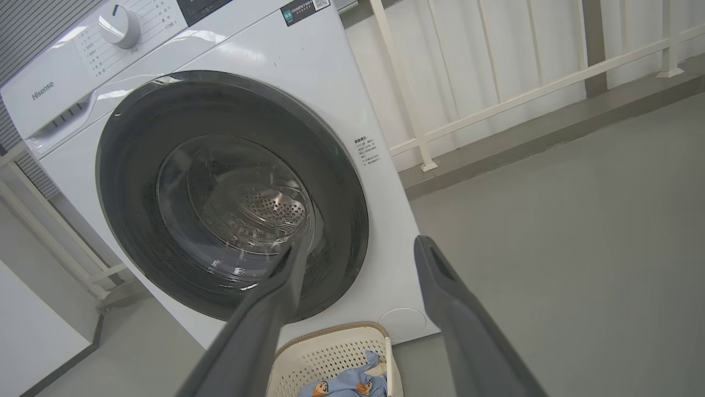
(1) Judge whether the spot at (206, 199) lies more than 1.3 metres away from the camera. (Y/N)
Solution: N
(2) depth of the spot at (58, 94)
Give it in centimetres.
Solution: 43.0 centimetres
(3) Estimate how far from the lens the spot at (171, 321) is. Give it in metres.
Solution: 1.131 metres
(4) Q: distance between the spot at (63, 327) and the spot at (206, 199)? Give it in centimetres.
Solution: 123.6 centimetres
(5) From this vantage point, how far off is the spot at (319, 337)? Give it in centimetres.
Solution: 60.6 centimetres
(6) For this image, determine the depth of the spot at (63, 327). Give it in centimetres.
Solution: 110.6 centimetres
